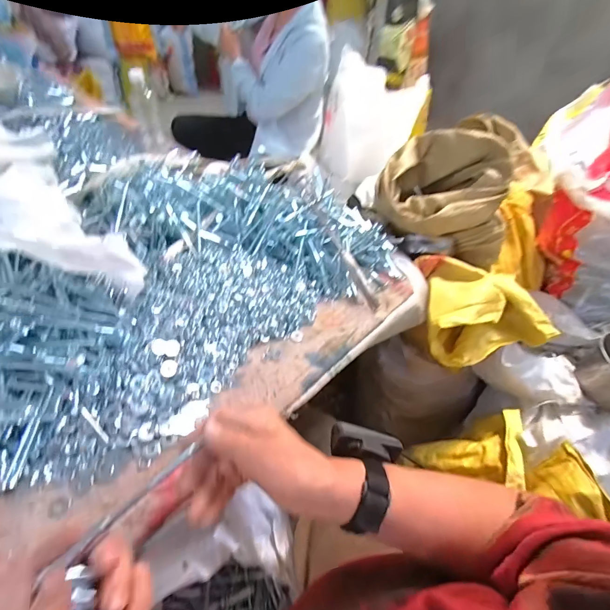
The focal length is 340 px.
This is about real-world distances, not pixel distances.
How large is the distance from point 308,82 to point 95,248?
1044mm

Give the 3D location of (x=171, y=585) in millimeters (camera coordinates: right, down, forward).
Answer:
(-176, 370, 450)

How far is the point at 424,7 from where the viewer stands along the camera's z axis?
80.53 inches

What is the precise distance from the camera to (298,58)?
1110mm

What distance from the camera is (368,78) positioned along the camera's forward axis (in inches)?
47.06

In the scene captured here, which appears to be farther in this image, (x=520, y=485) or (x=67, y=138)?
(x=67, y=138)

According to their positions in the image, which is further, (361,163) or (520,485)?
(361,163)

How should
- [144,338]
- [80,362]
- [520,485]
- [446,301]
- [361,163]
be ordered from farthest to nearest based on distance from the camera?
[361,163] > [446,301] > [520,485] > [144,338] > [80,362]

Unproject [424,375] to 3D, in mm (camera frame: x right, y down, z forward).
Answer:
(290, 170, 826)

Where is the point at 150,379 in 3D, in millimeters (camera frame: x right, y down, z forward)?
(-195, 94, 431)

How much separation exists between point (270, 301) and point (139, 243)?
0.859 feet

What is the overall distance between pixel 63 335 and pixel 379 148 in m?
1.168

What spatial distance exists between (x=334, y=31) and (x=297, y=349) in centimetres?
265.0

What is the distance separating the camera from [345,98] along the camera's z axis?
1.224 metres

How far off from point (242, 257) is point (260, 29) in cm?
109.7

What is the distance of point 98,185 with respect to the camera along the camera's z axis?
0.734 metres

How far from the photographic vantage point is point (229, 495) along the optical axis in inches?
12.57

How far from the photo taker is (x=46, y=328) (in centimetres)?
41.9

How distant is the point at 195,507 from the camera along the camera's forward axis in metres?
0.294

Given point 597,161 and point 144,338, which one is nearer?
point 144,338

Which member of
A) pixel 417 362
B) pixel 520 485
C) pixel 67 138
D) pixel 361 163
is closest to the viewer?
pixel 520 485

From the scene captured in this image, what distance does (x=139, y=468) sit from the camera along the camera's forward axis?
1.262ft

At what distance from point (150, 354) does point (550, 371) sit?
0.701 m
